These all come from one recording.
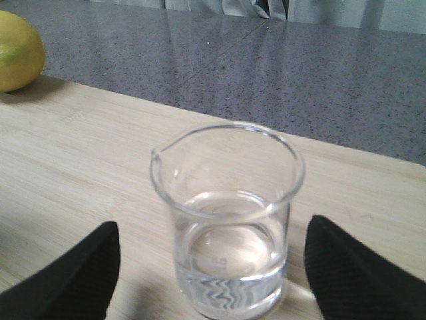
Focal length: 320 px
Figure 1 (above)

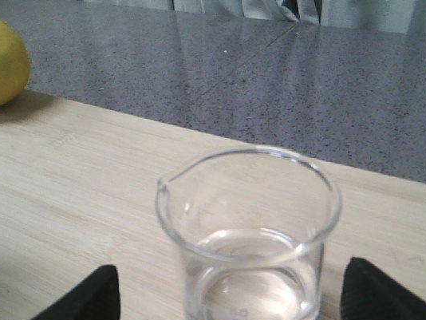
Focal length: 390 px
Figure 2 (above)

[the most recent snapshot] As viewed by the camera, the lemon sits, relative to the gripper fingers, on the left.
